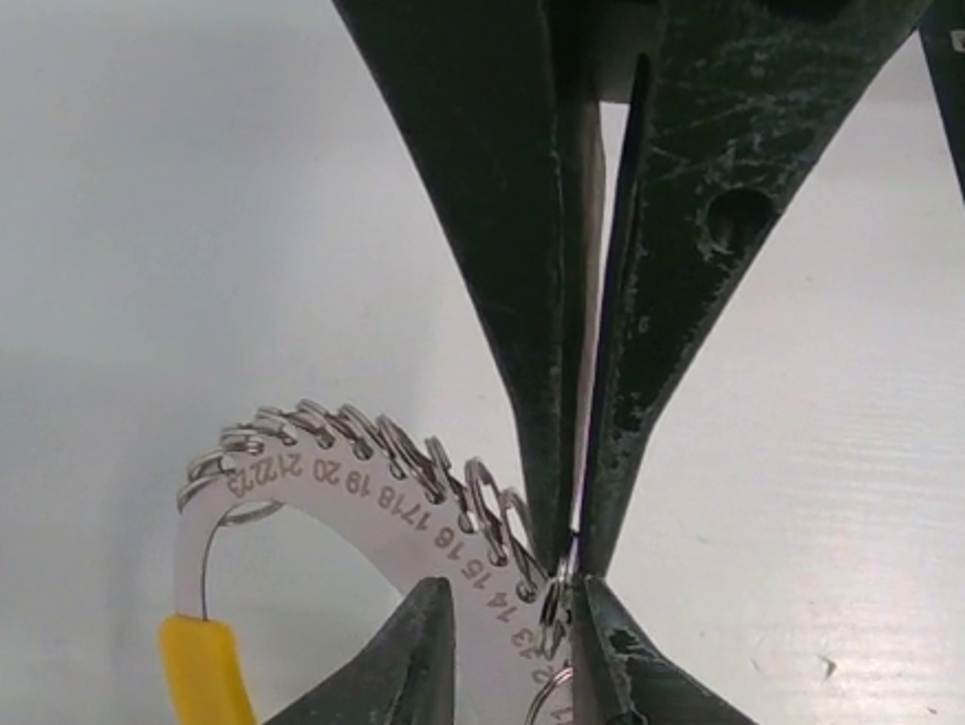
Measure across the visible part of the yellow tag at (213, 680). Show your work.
True size ≈ 1.7 cm
Opposite edges: (171, 691), (242, 674)
Apparent size = √((242 − 171)² + (691 − 674)²) = 73 px
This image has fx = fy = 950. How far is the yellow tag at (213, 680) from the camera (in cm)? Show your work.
Distance from the camera = focal length × true size / apparent size = 950 × 1.7 / 73 = 22.1 cm
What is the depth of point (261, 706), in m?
0.233
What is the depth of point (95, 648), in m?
0.238
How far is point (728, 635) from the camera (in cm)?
24.9
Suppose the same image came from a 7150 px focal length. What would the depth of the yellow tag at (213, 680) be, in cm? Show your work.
Distance from the camera = focal length × true size / apparent size = 7150 × 1.7 / 73 = 166.5 cm
